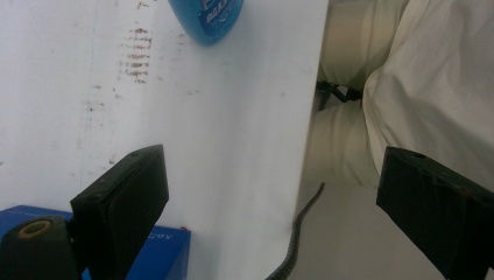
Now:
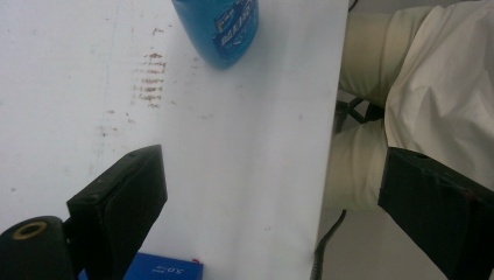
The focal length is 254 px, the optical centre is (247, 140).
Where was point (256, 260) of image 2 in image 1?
[240, 227]
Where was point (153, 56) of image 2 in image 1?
[138, 31]
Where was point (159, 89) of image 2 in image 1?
[145, 64]
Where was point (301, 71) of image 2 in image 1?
[284, 50]
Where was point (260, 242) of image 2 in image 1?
[243, 210]
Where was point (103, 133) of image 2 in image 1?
[90, 108]
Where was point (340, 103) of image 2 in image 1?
[323, 82]
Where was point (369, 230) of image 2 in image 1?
[348, 204]
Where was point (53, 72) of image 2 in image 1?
[34, 45]
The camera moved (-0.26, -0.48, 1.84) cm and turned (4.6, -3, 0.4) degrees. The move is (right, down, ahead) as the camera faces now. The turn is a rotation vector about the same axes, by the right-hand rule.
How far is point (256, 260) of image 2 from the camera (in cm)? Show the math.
Match in image 1: (240, 227)
Lens distortion: small
Corrected for the turn = (240, 227) rotated by (-4.6, 3, -0.4) degrees = (254, 250)
Shift in y = 250 - 260 = -10 px
Pixels from centre = 250 - 140 = 110 px
Depth = (focal length · move down - pixels from centre · move ahead) / shift = (254 · (-0.48) - 110 · 1.84) / (-10) = (-121.92 - 202.4) / (-10) = -324.32 / (-10) = 32.4 cm
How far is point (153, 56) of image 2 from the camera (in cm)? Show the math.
Match in image 1: (138, 31)
Lens distortion: small
Corrected for the turn = (138, 31) rotated by (-4.6, 3, -0.4) degrees = (156, 57)
Shift in x = 156 - 153 = 3 px, too small to triangulate
Estimated depth ≈ 33.5 cm
